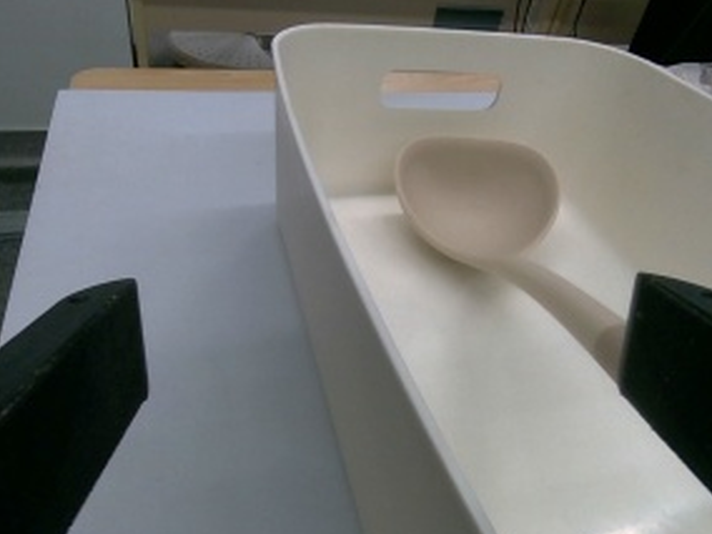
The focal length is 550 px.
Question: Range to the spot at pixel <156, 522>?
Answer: 169 millimeters

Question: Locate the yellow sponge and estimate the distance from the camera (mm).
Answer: I can't find the yellow sponge in this picture.

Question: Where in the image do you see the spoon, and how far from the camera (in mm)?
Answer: <477, 199>, 297 millimeters

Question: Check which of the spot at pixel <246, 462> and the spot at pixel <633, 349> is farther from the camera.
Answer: the spot at pixel <246, 462>

